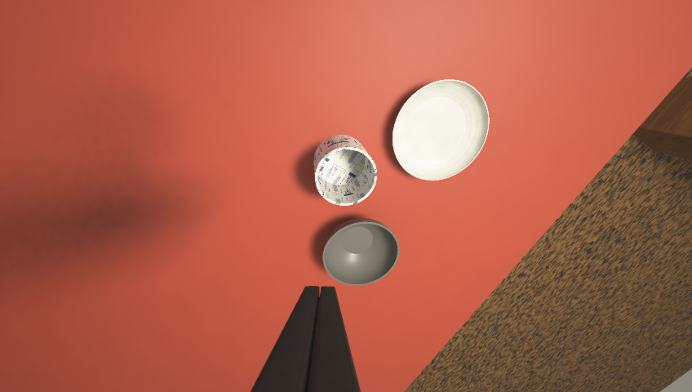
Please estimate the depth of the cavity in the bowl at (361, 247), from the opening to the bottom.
~4.3 centimetres
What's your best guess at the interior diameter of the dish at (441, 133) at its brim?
~14.3 centimetres
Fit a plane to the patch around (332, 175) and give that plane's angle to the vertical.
~90°
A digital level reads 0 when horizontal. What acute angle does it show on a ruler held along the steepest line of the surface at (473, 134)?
~34°
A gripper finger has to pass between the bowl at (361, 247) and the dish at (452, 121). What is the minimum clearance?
~8.8 centimetres
